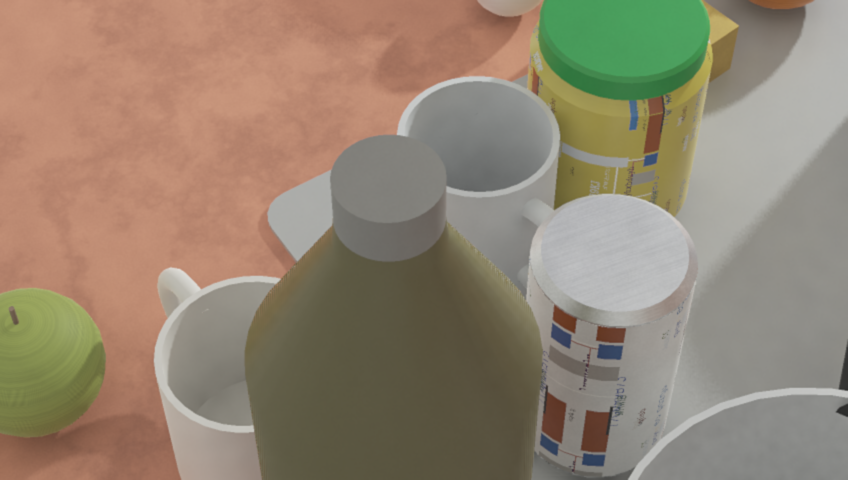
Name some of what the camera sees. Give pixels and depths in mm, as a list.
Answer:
- can [608, 329]: 625 mm

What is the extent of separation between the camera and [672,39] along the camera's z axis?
0.72m

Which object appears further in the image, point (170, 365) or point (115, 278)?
point (115, 278)

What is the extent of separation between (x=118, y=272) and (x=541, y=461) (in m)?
0.23

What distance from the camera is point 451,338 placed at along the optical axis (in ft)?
1.45

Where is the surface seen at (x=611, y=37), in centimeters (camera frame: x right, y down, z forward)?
(8.3, -9.0, 72.3)

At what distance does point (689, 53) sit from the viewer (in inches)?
28.22

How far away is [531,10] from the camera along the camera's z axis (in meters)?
0.90

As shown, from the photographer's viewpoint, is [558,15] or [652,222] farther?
[558,15]

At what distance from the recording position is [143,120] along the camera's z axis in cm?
85.4

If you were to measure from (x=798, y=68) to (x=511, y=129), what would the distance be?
19.4 cm

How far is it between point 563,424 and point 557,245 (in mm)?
88

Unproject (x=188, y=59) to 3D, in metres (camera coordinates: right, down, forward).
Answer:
(-0.127, -0.098, 0.881)

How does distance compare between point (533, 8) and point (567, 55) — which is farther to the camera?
point (533, 8)

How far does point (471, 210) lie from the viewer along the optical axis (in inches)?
28.09

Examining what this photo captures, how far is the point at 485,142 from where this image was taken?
2.565 ft

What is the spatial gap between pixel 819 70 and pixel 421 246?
505 mm

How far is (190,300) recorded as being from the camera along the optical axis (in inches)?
26.96
